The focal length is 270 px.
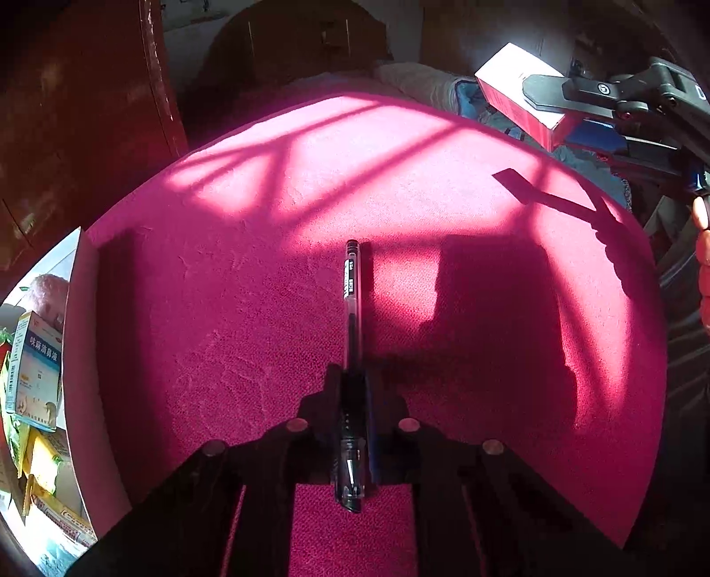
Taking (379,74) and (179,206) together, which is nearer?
(179,206)

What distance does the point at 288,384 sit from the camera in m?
0.128

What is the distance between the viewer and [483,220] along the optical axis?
0.200 m

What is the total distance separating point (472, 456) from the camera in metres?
0.066

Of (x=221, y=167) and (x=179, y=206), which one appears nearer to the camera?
(x=179, y=206)

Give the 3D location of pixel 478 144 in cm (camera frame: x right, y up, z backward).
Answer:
(16.4, 20.2, -28.7)

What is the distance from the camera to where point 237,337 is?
0.466 ft

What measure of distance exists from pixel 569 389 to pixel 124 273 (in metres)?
0.335

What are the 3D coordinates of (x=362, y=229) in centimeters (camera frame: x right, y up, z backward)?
(0.7, 5.0, -19.0)

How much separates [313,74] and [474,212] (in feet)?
6.452

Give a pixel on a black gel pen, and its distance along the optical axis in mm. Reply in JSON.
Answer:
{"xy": [352, 310], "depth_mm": 145}

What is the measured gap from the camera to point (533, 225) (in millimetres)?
201

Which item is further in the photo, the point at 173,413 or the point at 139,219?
the point at 139,219

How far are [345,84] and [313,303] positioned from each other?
1.732 meters

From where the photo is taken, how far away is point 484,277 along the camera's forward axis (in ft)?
0.545

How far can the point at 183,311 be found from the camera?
151 mm

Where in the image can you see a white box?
(73,310)

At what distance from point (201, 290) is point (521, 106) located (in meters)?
0.206

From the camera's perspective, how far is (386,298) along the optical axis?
157 mm

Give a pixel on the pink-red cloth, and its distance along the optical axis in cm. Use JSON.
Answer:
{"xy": [266, 221], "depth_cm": 19.6}
